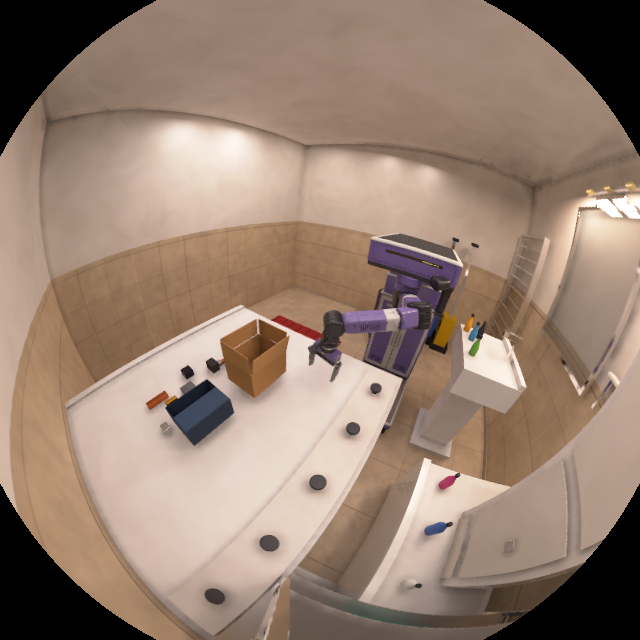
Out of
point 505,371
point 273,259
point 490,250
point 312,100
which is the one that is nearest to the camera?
point 505,371

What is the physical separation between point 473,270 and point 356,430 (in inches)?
107.98

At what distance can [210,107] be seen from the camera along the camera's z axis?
3.773 feet

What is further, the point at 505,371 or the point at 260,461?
the point at 505,371

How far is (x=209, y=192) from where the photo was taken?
74.32 inches

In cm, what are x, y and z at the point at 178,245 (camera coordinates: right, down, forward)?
(-149.1, -78.5, 185.1)

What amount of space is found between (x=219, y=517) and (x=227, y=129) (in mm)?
3086

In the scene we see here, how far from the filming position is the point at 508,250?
76.83 inches

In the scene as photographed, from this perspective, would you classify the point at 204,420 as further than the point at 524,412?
No

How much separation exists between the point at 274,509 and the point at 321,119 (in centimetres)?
299.1

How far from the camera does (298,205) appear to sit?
3.278 m

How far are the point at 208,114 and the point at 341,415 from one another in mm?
2837

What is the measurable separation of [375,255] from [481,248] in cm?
221.1

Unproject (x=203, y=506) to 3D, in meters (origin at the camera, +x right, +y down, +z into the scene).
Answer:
(-0.348, 0.557, 0.407)

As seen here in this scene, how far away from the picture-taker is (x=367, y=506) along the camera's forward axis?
3.468 feet

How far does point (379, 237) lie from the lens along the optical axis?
105.5cm

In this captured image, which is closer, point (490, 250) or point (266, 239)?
point (490, 250)

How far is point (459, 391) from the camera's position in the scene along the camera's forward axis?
40.46 inches

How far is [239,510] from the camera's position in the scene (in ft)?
1.407

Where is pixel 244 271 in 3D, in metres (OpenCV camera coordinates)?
(-1.059, -0.681, 2.862)

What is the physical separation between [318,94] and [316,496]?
2464 mm

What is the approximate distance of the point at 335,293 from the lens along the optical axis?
3653 millimetres

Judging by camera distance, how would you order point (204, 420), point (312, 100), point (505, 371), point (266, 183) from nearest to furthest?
point (204, 420) → point (505, 371) → point (312, 100) → point (266, 183)
